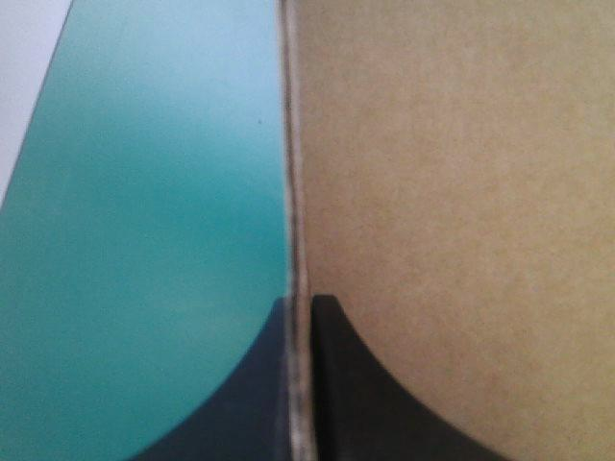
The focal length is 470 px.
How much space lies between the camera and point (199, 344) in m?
0.29

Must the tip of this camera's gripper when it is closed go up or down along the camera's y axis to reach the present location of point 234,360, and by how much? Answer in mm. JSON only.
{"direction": "down", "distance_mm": 59}

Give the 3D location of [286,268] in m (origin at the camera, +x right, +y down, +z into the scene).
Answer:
(-0.009, 0.035, 0.267)

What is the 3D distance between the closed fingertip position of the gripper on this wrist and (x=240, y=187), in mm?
165

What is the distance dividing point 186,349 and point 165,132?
0.13m

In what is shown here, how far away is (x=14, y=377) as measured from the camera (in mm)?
348

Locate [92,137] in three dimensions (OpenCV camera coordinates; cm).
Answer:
(-13.6, -4.5, 31.0)

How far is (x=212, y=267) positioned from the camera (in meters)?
0.28

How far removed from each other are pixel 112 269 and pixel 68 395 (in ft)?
0.32

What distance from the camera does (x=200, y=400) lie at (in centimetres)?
29.0

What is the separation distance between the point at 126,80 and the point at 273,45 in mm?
100

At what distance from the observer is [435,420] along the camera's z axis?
6.8 cm

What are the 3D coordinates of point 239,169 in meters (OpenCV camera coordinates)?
(-0.037, -0.022, 0.274)

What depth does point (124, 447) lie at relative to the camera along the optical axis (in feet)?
1.03

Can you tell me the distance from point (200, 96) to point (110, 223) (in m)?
0.10

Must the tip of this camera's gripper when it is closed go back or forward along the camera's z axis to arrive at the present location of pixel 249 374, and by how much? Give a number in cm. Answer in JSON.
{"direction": "back", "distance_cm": 3.8}

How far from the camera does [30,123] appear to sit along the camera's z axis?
1.075 feet

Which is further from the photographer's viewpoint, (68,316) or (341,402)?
(68,316)

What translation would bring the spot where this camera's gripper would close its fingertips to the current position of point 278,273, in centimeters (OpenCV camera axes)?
(-1.6, 0.6, 14.9)

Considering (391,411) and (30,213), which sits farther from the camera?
(30,213)

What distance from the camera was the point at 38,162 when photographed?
0.33m

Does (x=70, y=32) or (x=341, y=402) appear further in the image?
(x=70, y=32)

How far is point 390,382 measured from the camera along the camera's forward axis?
7.9 centimetres

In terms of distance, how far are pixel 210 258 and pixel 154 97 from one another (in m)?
0.10

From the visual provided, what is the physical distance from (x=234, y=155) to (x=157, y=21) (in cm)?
9.6
